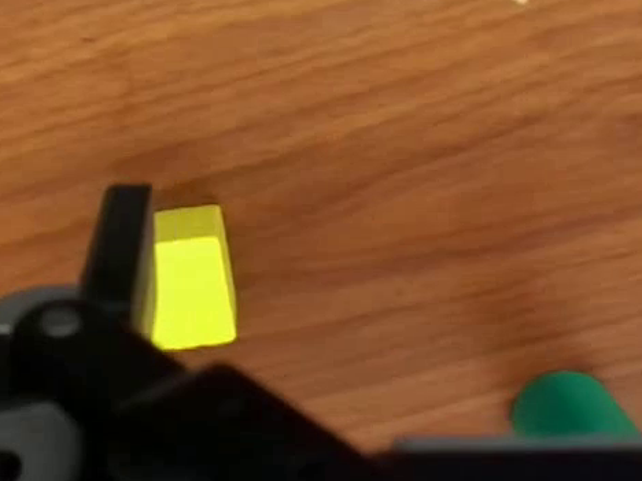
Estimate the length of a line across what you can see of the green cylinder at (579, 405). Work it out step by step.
Physical size ~ 3.1 cm
Edges: (512, 403), (622, 407)
Apparent size = sqrt((622 - 512)**2 + (407 - 403)**2) = 110 px
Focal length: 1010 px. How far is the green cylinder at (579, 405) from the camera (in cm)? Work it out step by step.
Depth = focal length * physical size / apparent size = 1010 * 3.1 / 110 = 28.5 cm
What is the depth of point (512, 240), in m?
0.29
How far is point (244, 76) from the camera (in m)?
0.28
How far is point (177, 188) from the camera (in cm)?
28.1
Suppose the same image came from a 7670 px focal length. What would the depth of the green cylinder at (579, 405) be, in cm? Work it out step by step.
Depth = focal length * physical size / apparent size = 7670 * 3.1 / 110 = 216.2 cm
